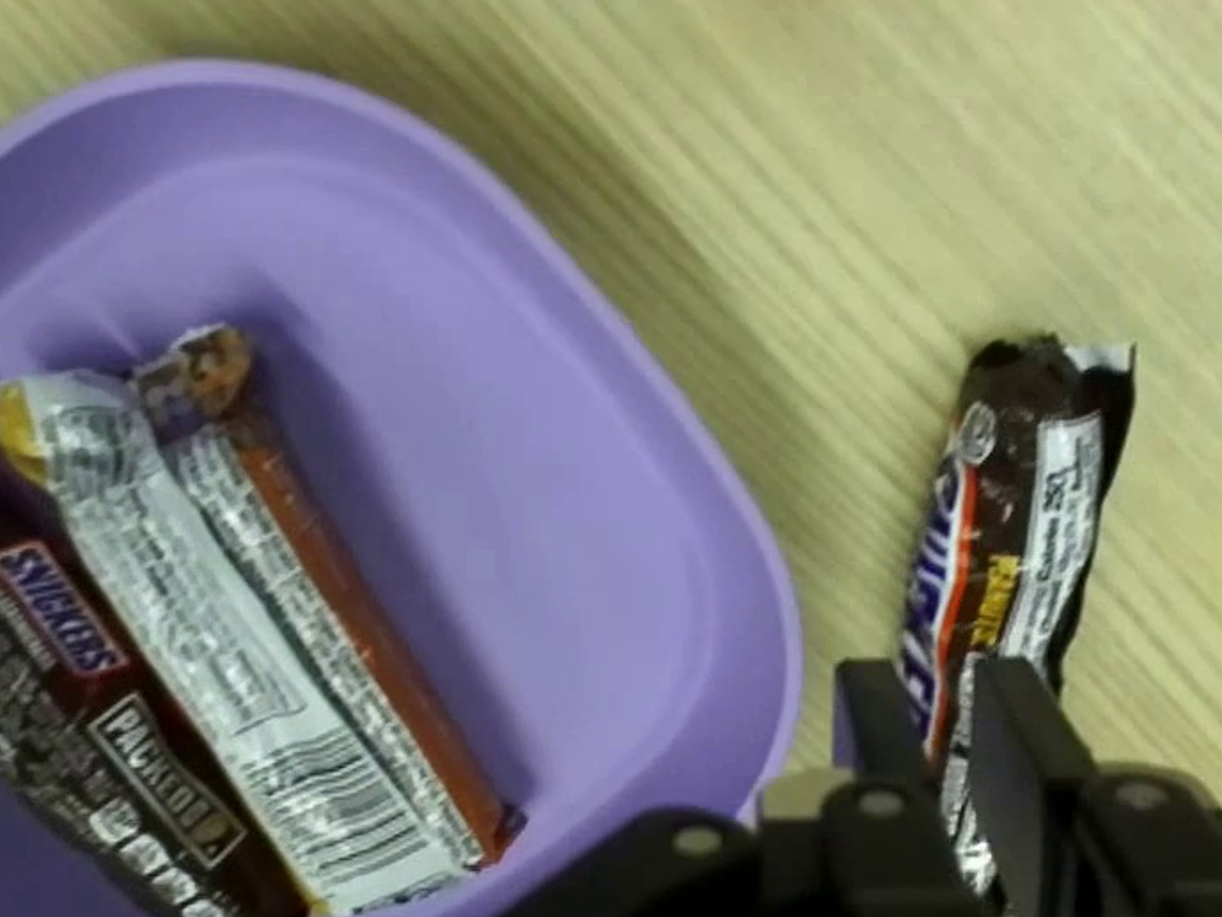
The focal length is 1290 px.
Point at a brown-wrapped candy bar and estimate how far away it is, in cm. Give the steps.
Pixel: (201, 392)
Opposite edges: (175, 345), (471, 863)
Size in the image = sqrt((471 - 175)^2 + (863 - 345)^2) = 597 px
Physical size: about 11.4 cm
Distance = focal length * physical size / size in the image = 1290 * 11.4 / 597 = 24.6 cm
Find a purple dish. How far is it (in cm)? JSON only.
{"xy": [217, 188], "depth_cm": 23.9}
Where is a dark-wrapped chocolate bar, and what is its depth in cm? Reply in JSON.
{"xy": [4, 632], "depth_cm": 24.2}
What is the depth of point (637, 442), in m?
0.260
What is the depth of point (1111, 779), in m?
0.130
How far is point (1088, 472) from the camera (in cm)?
24.2
